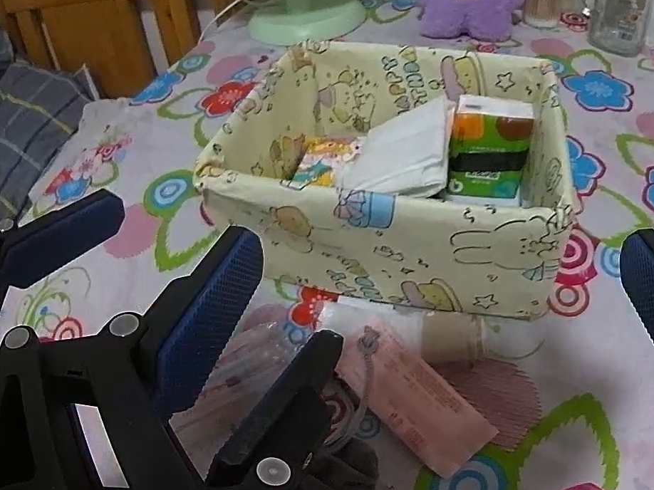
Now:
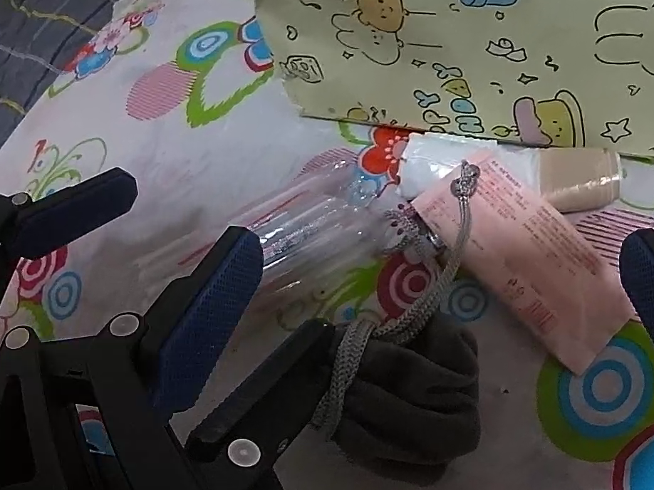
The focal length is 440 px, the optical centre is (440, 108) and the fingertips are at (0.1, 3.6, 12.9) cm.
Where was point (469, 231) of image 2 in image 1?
[365, 378]
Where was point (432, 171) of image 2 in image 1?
[341, 331]
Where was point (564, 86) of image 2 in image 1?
[436, 276]
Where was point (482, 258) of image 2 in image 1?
[374, 397]
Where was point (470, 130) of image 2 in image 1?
[372, 296]
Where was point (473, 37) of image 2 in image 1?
[363, 244]
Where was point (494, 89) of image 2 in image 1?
[384, 274]
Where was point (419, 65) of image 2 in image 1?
[327, 256]
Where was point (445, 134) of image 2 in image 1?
[354, 299]
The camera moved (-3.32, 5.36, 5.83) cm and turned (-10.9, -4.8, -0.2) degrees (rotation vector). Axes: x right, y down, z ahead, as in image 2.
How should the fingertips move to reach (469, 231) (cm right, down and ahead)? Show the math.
Same point in image 1: (365, 378)
Lens distortion: too large to triangulate
Depth by eye ≈ 16.0 cm
Right of the camera = (x - centre x) × depth / focal length = (469 - 440) × 16.0 / 440 = 1.1 cm
Down from the camera = (y - centre y) × depth / focal length = (231 - 108) × 16.0 / 440 = 4.5 cm
From the fingertips = (right, down, depth) - fingertips = (1.1, 4.5, 16.0) - (0.1, 3.6, 12.9) = (1.0, 0.9, 3.1) cm
Would closing now pinch that exact spot? no
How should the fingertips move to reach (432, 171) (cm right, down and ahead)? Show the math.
Same point in image 1: (341, 331)
Lens distortion: too large to triangulate
Depth by eye ≈ 18.1 cm
Right of the camera = (x - centre x) × depth / focal length = (432 - 440) × 18.1 / 440 = -0.3 cm
Down from the camera = (y - centre y) × depth / focal length = (171 - 108) × 18.1 / 440 = 2.6 cm
From the fingertips = (right, down, depth) - fingertips = (-0.3, 2.6, 18.1) - (0.1, 3.6, 12.9) = (-0.4, -1.0, 5.2) cm
Would closing now pinch that exact spot? no
